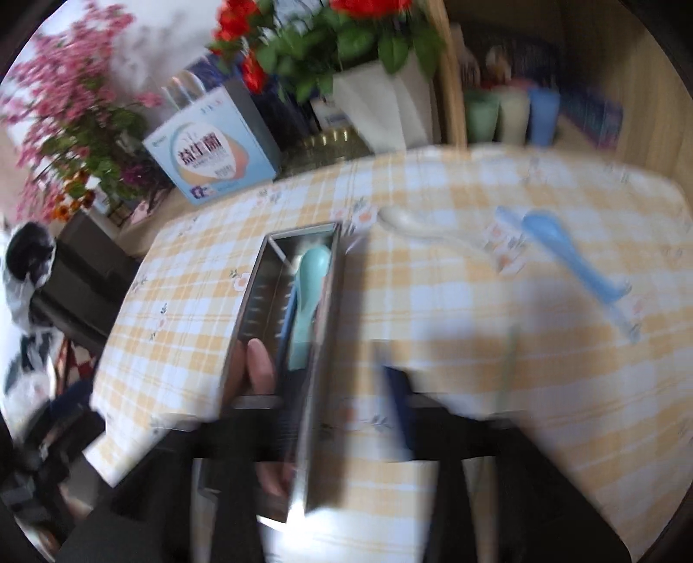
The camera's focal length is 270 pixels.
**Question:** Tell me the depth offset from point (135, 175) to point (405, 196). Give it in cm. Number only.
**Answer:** -35.4

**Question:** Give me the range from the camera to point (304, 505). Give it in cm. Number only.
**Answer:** 14.0

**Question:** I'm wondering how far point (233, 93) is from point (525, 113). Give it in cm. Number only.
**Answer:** 51.2

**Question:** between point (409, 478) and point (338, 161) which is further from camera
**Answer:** point (338, 161)

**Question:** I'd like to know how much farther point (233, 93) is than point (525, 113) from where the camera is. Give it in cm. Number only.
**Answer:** 8.2

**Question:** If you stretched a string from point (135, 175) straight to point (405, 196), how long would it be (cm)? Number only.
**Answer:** 93.6

